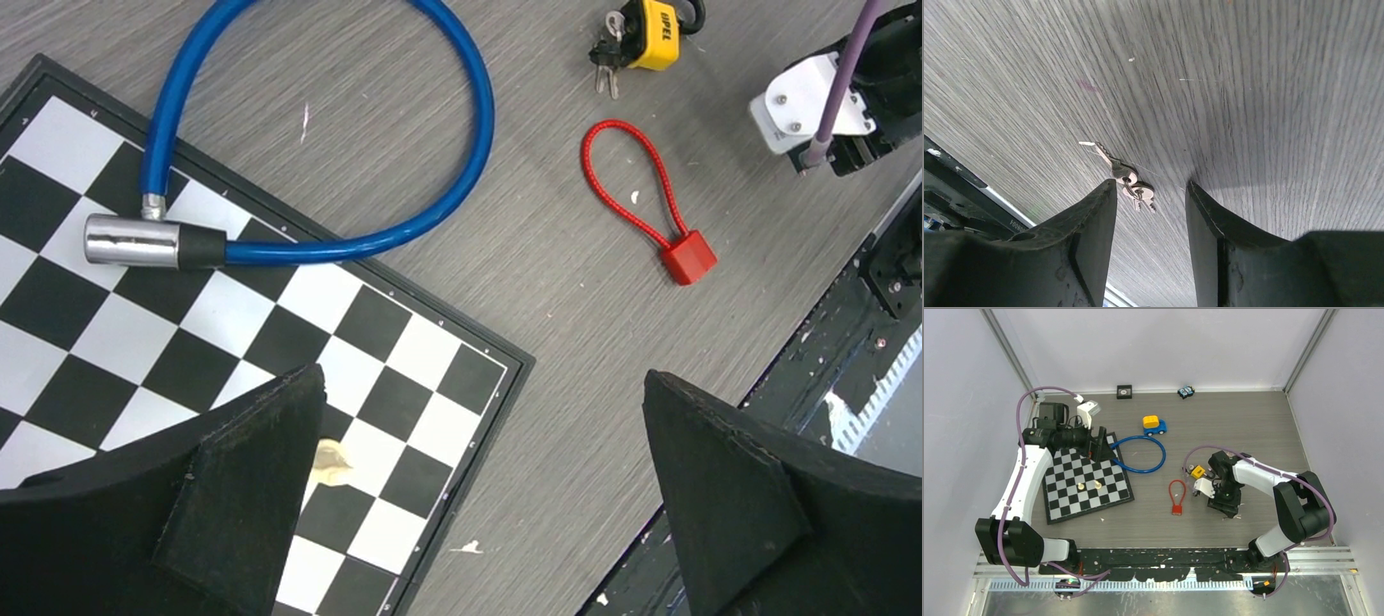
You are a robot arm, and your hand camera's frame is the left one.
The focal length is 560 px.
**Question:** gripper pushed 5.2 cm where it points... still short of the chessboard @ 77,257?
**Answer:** yep

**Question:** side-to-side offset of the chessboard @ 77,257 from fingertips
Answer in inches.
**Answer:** left: 8.1 in

